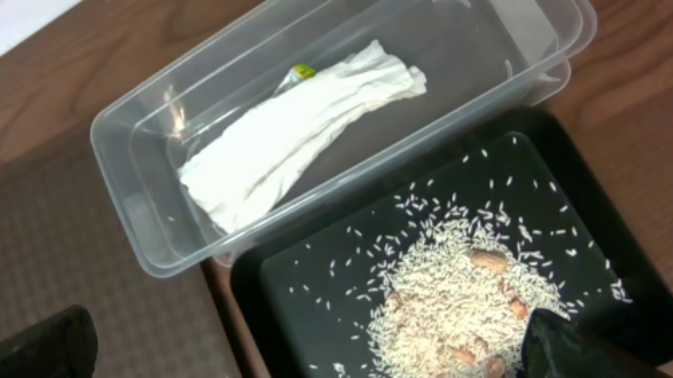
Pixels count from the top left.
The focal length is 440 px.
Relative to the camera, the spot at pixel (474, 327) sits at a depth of 33.7cm.
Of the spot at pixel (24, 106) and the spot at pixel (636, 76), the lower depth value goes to the spot at pixel (636, 76).
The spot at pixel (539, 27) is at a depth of 29.4cm.
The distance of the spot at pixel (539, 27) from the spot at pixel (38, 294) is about 49.7cm.
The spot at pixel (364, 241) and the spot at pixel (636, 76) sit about 23.8cm from each other.
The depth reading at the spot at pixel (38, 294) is 41.3cm.
